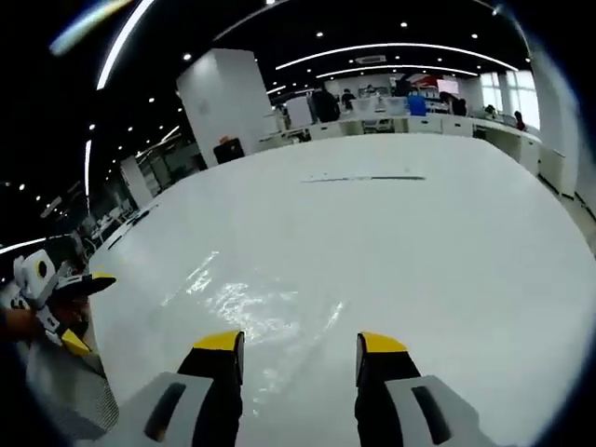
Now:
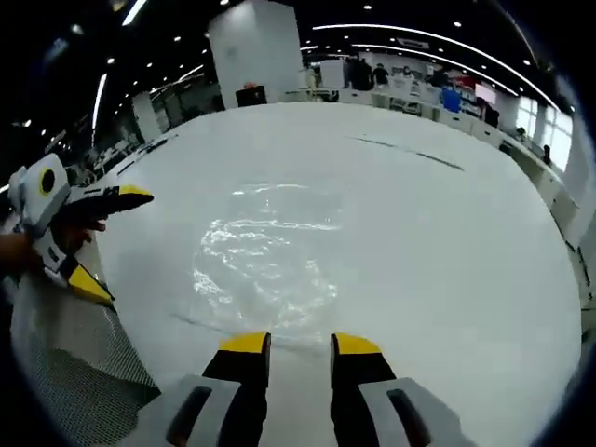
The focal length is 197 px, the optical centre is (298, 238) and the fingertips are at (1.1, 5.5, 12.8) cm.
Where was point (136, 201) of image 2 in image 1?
[106, 283]
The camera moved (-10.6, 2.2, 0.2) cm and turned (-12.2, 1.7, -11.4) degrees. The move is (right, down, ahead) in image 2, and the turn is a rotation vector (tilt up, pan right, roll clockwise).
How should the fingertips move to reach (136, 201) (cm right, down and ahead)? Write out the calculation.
Match in image 1: (106, 283)
Lens distortion: too large to triangulate
Depth by eye ≈ 19.1 cm
Right of the camera ≈ -21.3 cm
Down from the camera ≈ -4.9 cm
From the fingertips = (right, down, depth) − fingertips = (-21.3, -4.9, 19.1) − (1.1, 5.5, 12.8) = (-22.4, -10.4, 6.3) cm
If I closed now, would that point be between the fingertips? no
